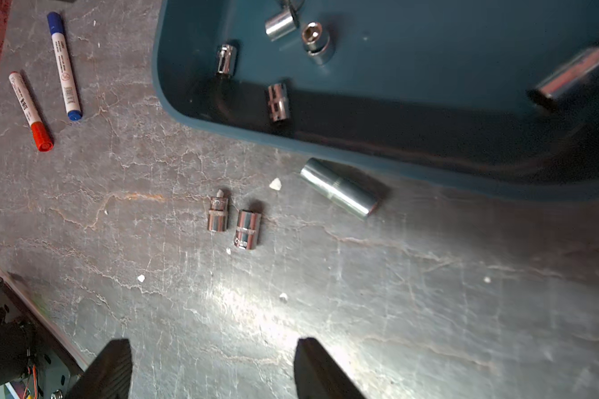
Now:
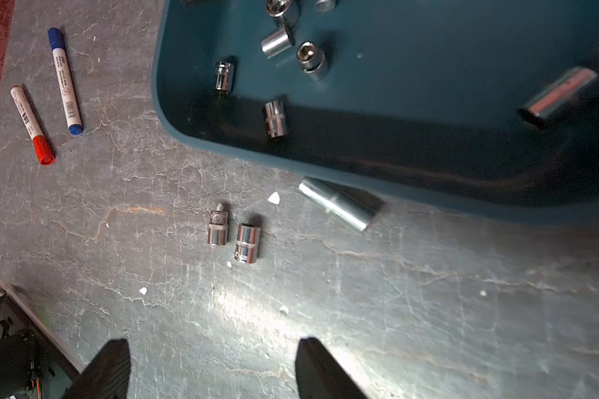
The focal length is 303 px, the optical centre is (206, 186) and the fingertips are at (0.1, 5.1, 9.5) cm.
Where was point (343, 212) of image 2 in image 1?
[346, 198]
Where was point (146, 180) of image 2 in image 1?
[145, 167]
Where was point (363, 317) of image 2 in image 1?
[364, 304]
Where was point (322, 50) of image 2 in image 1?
[327, 32]
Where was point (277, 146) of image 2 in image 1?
[279, 130]
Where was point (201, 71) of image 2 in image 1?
[203, 55]
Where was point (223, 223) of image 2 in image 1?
[222, 209]
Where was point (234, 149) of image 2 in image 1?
[236, 129]
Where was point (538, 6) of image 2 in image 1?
out of view
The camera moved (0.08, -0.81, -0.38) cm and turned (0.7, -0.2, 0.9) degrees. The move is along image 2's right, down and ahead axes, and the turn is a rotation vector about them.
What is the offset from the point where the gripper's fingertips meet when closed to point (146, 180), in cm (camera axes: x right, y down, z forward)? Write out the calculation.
Match in image 1: (145, 167)
Lens distortion: small
Without the rotation = (145, 167) rotated by (-0.7, 0.2, -0.9) degrees = (146, 172)
Shift in y = 172 − 180 = -8 px, too small to triangulate
Depth ≈ 30.4 cm
Right of the camera = (x − centre x) × depth ÷ focal length = (146 − 206) × 30.4 ÷ 303 = -6.0 cm
Down from the camera = (y − centre y) × depth ÷ focal length = (180 − 186) × 30.4 ÷ 303 = -0.6 cm
From the fingertips = (right, down, depth) − fingertips = (-6.0, -0.6, 30.4) − (0.1, 5.1, 9.5) = (-6.1, -5.7, 20.9) cm
Is that point where the fingertips would close? no
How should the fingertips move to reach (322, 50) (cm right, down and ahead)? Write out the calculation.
Match in image 1: (327, 32)
Lens distortion: small
Without the rotation = (327, 32) rotated by (-0.7, 0.2, -0.9) degrees = (325, 35)
Shift in y = 35 − 50 = -15 px
Pixels from centre = 35 − 186 = -151 px
Depth = (focal length × move down − pixels from centre × move ahead) ÷ shift = (303 × (-0.81) − (-151) × (-0.38)) ÷ (-15) = (-245.43 − 57.38) ÷ (-15) = -302.81 ÷ (-15) = 20.2 cm
Right of the camera ≈ 7.7 cm
Down from the camera ≈ -8.4 cm
From the fingertips = (right, down, depth) − fingertips = (7.7, -8.4, 20.2) − (0.1, 5.1, 9.5) = (7.6, -13.5, 10.7) cm
Is that point where the fingertips would close? no
